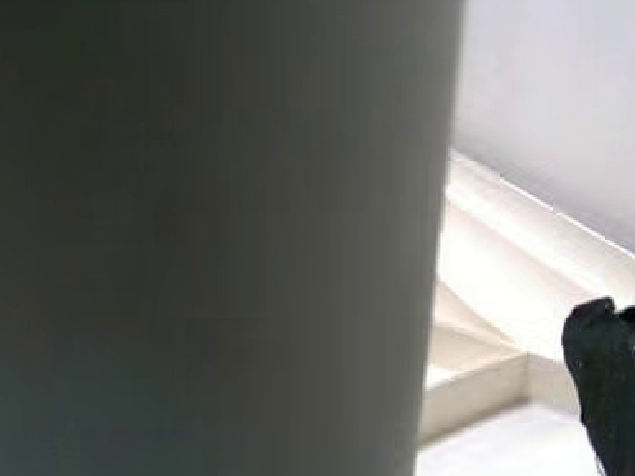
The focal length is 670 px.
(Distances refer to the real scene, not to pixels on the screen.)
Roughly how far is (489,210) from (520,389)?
7.22 inches

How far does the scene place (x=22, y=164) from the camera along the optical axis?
4.0cm

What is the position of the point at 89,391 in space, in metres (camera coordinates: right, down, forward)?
(-0.016, 0.011, 0.046)

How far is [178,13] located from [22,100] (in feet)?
0.03

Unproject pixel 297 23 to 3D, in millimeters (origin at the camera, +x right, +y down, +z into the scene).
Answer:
(-1, -13, 41)

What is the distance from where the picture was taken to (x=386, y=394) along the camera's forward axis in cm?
6.3

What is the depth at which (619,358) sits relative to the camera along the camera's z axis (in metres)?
0.09

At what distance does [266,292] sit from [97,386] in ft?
0.04

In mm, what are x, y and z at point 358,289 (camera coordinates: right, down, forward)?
(3, 4, 52)

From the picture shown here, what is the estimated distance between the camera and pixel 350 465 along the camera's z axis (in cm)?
6.1

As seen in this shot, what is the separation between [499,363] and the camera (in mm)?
384

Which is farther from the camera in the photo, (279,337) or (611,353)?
(611,353)

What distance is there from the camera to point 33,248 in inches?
1.63

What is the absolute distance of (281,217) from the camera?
0.152 ft

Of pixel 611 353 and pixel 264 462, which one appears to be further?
pixel 611 353

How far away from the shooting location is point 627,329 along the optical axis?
89 millimetres

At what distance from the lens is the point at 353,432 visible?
0.06m

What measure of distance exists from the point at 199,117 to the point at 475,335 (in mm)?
398

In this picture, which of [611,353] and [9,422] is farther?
[611,353]

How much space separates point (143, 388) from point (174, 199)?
0.047 ft
